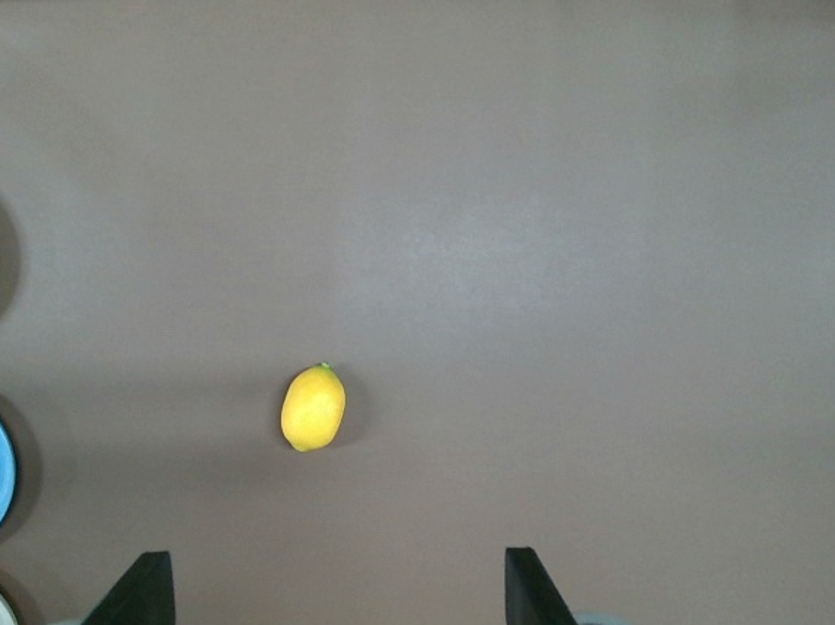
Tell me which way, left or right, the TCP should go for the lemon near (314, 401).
left
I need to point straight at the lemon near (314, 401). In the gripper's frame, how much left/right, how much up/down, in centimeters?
4.9 centimeters left; 3.5 centimeters down
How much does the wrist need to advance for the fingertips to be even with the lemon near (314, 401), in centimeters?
39.5 centimeters
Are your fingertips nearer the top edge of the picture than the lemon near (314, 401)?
no
